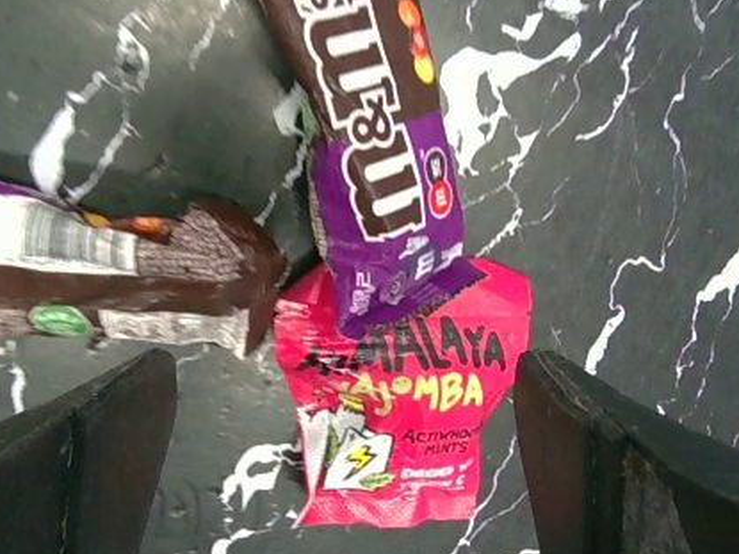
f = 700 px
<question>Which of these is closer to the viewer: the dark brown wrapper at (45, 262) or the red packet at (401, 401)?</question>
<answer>the dark brown wrapper</answer>
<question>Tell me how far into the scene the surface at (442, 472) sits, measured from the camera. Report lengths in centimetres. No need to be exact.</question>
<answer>25 cm</answer>
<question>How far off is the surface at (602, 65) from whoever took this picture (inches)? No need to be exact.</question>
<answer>9 in</answer>
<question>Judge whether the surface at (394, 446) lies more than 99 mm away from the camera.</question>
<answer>yep</answer>
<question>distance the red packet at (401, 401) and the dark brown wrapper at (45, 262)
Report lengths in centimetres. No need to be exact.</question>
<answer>12 cm</answer>
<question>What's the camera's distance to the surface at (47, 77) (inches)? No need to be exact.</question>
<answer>8 in</answer>
